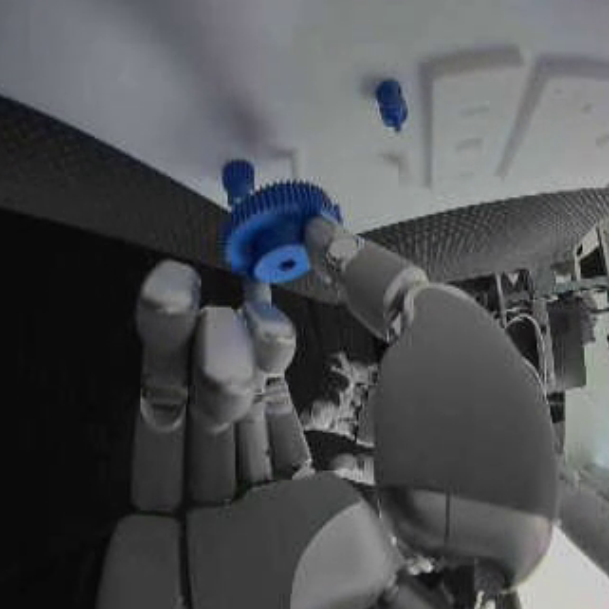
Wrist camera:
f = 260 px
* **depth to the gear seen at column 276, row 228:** 118 mm
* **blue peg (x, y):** column 391, row 103
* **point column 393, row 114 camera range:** 107 mm
